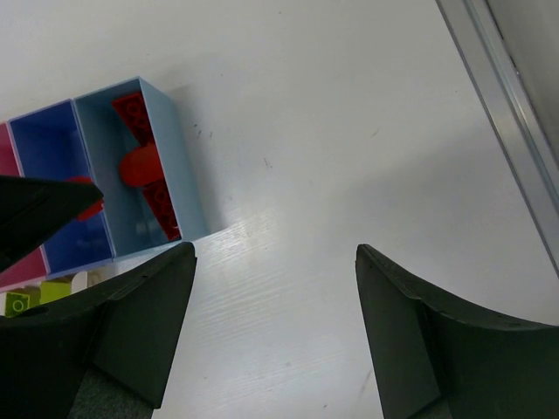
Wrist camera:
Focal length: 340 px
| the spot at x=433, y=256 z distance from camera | 36.6 cm |
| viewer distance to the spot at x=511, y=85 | 36.0 cm |
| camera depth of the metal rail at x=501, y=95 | 35.9 cm |
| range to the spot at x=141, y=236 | 38.0 cm |
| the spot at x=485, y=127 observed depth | 35.7 cm |
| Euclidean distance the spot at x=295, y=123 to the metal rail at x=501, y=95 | 22.0 cm |
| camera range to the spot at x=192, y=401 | 40.1 cm |
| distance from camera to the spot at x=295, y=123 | 38.0 cm |
